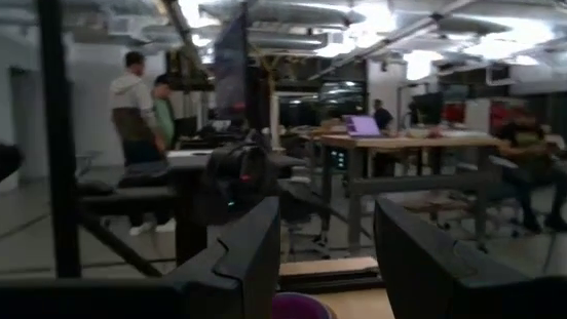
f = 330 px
<question>How far into the scene is the spot at pixel 397,83, counting from the camera?</question>
<answer>5.60m</answer>
<question>How far into the scene is the spot at pixel 334,90, counting from the camera?</question>
<answer>5.62m</answer>
<question>How far into the scene is the spot at pixel 27,252, counting from the camera?</question>
<answer>2.95m</answer>
<question>How far into the scene is the spot at pixel 461,72, counting from the camera?</question>
<answer>5.66m</answer>
<question>How far into the scene is the spot at pixel 157,28, counting from the camera?</question>
<answer>5.18m</answer>
<question>How far into the scene is the spot at pixel 309,11, counting from the camera?</question>
<answer>4.91m</answer>
